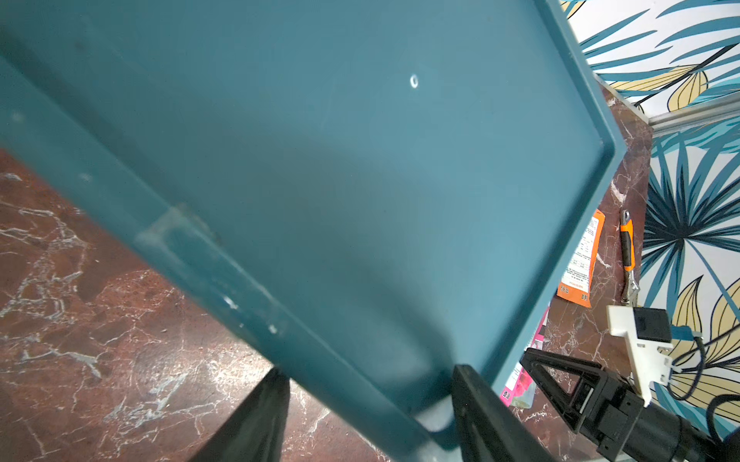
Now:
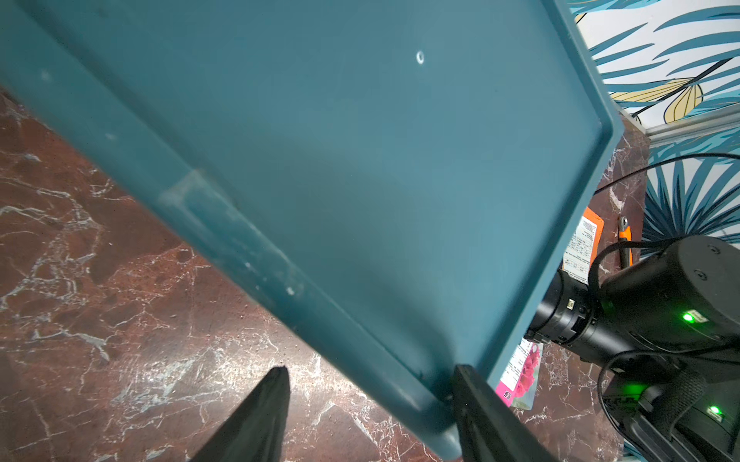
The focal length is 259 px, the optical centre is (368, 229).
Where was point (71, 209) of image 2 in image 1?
[55, 227]
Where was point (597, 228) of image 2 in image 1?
[599, 222]
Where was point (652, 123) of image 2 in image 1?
[655, 111]
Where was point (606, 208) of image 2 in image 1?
[607, 202]
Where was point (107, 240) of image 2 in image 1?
[93, 257]
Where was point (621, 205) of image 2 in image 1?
[623, 197]
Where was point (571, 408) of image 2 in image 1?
hidden
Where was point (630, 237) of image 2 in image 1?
[632, 230]
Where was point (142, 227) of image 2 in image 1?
hidden
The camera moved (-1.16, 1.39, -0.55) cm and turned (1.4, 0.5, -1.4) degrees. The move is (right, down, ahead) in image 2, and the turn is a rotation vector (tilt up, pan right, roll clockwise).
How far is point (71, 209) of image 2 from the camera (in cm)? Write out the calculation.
In image 1: (55, 227)
Lens distortion: small
Corrected for the turn = (55, 227) rotated by (-1.4, -0.5, 1.4) degrees = (50, 226)
Disparity in x = 50 - 71 = -21 px
Pixels from centre = 50 - 368 = -318 px
Depth = (focal length × move right - pixels from centre × move ahead) / disparity = (259 × (-1.16) - (-318) × (-0.55)) / (-21) = (-300.44 - 174.9) / (-21) = -475.34 / (-21) = 22.6 cm
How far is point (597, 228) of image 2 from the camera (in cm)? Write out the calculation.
In image 1: (599, 222)
Lens distortion: small
Corrected for the turn = (599, 222) rotated by (-1.4, -0.5, 1.4) degrees = (595, 234)
Disparity in y = 234 - 228 = 6 px, too small to triangulate
Depth by eye ≈ 53.4 cm
